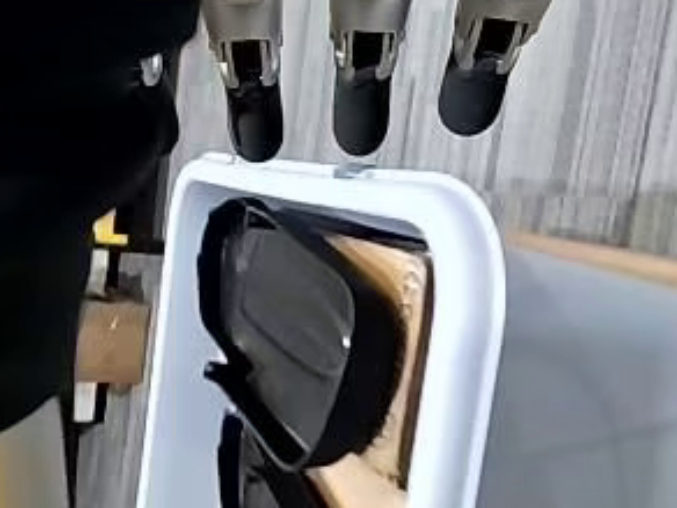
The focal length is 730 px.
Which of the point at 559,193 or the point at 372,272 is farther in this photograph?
the point at 559,193

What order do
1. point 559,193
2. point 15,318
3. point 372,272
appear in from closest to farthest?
point 15,318
point 372,272
point 559,193

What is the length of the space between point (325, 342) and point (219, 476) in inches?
10.84

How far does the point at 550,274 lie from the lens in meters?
0.361

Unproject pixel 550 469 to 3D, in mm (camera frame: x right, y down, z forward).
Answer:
(105, 107, 366)

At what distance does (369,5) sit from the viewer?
14.0 centimetres

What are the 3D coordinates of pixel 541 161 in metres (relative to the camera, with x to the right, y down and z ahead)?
(0.215, -0.099, 0.783)

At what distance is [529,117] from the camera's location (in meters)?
0.804

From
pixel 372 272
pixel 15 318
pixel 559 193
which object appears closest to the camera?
pixel 15 318

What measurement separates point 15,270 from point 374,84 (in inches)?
4.57

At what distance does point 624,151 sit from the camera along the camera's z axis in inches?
27.26

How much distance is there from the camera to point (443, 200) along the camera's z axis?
1.053ft

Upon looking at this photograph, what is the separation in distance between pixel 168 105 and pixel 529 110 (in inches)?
30.56

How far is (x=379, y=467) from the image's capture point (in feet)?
1.429

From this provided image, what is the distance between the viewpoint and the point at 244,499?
59.4 cm

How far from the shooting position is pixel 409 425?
1.342ft

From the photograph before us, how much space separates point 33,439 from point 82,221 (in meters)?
0.022

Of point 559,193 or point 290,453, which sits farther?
point 559,193

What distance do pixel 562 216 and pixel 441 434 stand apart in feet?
1.607

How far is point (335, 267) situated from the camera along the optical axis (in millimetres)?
413

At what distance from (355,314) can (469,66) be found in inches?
9.97

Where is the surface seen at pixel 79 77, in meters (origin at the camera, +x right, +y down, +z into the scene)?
(-0.021, -0.014, 0.059)
